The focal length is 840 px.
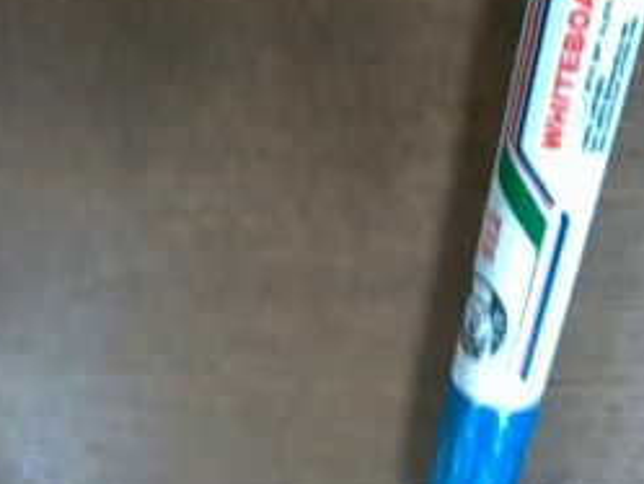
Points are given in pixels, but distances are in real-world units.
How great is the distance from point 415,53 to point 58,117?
0.201ft

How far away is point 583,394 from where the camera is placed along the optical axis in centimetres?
14.1

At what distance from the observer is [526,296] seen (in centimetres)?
12.0

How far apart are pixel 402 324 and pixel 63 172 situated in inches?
2.49

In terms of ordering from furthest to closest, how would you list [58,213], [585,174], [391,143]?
[58,213] → [391,143] → [585,174]

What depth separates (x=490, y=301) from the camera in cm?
12.2

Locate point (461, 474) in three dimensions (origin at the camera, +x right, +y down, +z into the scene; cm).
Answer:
(2.3, 3.8, 13.7)

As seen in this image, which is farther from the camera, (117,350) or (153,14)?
(117,350)

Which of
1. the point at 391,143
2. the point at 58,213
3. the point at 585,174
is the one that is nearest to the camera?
the point at 585,174

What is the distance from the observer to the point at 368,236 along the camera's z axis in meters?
0.139

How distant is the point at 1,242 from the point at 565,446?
0.108 m

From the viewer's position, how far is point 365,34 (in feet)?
0.410

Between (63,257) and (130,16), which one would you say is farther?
(63,257)

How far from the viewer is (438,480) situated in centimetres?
14.1

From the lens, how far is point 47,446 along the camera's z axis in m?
0.177

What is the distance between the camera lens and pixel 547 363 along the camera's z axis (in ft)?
0.417

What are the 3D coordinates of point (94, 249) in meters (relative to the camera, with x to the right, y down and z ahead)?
(-0.039, 0.001, 0.154)

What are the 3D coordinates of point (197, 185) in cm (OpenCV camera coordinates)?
(-2.0, -0.9, 14.3)

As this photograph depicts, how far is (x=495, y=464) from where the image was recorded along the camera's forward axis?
134 mm

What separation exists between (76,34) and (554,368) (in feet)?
0.312

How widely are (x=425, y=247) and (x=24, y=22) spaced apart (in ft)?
0.239

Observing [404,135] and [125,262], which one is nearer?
[404,135]

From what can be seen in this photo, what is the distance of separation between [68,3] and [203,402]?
0.244 ft
